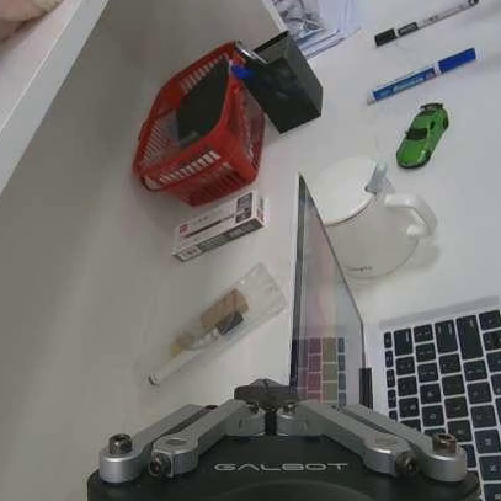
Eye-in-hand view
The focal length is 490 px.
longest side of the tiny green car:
84 mm
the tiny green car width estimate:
39 mm
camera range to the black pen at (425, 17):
699 mm
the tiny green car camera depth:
545 mm
